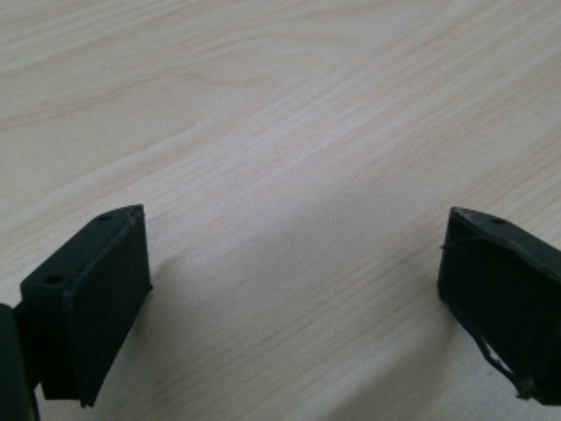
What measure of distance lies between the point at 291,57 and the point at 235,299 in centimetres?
9.6

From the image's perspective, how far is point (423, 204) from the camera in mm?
117

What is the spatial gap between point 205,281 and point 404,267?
55mm

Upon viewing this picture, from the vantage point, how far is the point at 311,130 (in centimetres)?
13.0

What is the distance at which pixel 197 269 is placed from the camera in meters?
0.106

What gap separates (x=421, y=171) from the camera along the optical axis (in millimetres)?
123

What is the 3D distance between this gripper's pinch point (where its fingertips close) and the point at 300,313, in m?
0.024

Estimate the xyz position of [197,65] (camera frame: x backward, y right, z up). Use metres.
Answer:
(-0.143, -0.032, 0.055)

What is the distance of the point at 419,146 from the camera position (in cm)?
12.8

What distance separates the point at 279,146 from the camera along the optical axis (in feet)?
0.414

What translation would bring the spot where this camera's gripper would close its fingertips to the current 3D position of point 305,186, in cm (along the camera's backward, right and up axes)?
(-0.5, 0.4, 1.5)

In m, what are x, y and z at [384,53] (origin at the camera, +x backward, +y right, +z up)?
(-0.149, 0.040, 0.061)

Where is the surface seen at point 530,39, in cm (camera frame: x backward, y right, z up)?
(-15.5, 9.9, 6.8)

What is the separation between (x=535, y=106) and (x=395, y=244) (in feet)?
0.258

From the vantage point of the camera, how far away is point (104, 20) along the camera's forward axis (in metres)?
0.155

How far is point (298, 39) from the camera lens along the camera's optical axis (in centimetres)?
15.2

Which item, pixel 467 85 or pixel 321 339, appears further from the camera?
pixel 467 85

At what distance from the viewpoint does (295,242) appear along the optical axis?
0.110 metres

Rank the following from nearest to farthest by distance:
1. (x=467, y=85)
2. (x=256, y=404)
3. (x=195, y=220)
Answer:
(x=256, y=404)
(x=195, y=220)
(x=467, y=85)

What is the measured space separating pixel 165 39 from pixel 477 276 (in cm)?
13.9

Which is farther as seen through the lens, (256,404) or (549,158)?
(549,158)

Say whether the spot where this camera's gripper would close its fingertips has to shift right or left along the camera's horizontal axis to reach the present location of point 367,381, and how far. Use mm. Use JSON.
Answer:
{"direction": "right", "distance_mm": 17}

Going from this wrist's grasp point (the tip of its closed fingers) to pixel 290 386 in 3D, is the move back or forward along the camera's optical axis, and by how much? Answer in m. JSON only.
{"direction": "back", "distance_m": 0.021}

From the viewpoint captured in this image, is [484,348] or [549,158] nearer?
[484,348]

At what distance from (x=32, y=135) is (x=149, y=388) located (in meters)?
0.094

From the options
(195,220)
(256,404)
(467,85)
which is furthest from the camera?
(467,85)

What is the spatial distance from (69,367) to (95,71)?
0.120m
